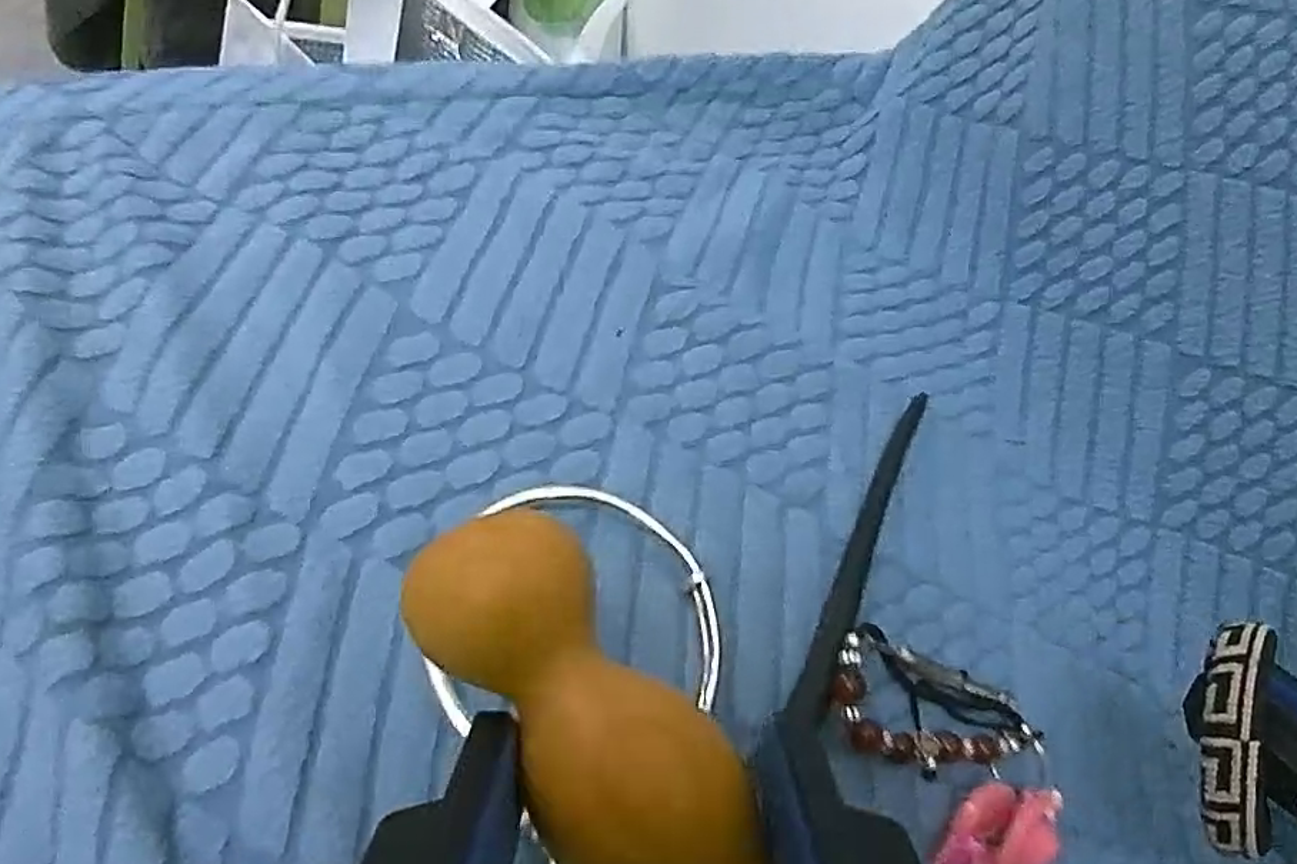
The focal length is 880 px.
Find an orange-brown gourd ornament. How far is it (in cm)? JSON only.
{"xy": [592, 731], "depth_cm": 10.8}
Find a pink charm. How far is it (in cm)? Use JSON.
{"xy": [1002, 836], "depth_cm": 17.9}
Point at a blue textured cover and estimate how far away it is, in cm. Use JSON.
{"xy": [77, 429], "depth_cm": 15.5}
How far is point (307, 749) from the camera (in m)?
0.149
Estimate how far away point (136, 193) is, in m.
0.185
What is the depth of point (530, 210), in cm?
23.0
